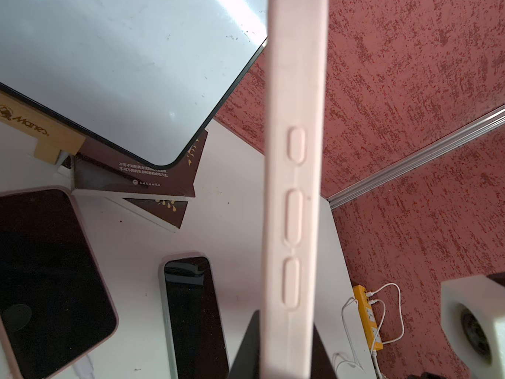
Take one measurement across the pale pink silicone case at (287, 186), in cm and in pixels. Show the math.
True span ≈ 1.1 cm
Endpoints: (265, 186), (319, 188)
Span in the image = √((319 - 265)² + (188 - 186)²) = 54 px
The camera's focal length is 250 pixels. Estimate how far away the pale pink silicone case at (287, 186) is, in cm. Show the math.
Distance = focal length · true span / span in the image = 250 · 1.1 / 54 = 5.1 cm
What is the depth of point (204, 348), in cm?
30.5
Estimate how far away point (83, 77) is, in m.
0.24
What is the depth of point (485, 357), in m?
0.10
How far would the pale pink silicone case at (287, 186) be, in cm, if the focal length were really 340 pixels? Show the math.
Distance = focal length · true span / span in the image = 340 · 1.1 / 54 = 6.9 cm
